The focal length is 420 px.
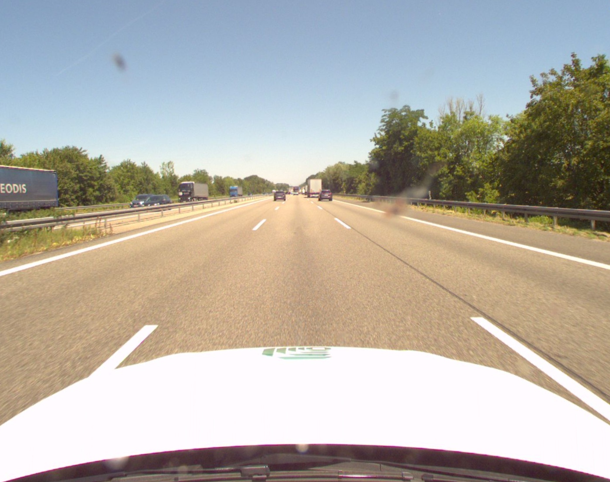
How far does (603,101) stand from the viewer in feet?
66.5

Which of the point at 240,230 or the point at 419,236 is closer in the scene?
the point at 419,236

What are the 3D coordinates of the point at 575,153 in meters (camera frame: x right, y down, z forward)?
(13.37, -4.36, 21.14)

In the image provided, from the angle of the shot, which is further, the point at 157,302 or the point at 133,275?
the point at 133,275

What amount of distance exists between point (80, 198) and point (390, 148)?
41554mm

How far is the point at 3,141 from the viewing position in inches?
1881

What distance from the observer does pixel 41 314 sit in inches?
212

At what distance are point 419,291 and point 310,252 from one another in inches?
180

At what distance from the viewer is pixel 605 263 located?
868 centimetres

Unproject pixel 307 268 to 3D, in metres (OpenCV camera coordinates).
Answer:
(0.04, 0.49, 8.40)

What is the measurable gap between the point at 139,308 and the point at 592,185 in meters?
22.6

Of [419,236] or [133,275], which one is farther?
[419,236]

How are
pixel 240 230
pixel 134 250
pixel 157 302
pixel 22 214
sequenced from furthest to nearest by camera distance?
pixel 240 230 → pixel 22 214 → pixel 134 250 → pixel 157 302

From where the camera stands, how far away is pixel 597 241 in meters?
12.1

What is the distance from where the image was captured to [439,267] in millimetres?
8400

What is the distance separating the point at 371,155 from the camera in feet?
210

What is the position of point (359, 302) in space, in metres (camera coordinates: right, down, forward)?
(0.72, 0.79, 5.90)

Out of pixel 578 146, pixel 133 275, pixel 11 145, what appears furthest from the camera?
pixel 11 145

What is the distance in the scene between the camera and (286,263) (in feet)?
29.4

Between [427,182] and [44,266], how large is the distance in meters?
37.0

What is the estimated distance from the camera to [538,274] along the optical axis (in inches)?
300

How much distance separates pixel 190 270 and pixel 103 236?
7.90 m

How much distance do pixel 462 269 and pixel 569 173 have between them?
16225 mm
